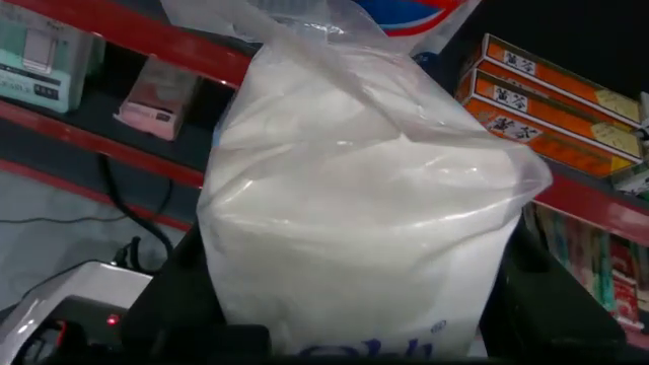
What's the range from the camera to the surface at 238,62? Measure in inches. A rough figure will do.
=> approx. 13 inches
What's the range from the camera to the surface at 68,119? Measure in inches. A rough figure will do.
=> approx. 27 inches
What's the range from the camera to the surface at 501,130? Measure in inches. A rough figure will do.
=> approx. 13 inches
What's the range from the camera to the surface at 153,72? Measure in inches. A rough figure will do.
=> approx. 29 inches
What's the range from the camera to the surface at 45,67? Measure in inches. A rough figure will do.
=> approx. 26 inches
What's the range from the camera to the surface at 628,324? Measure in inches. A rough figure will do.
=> approx. 30 inches
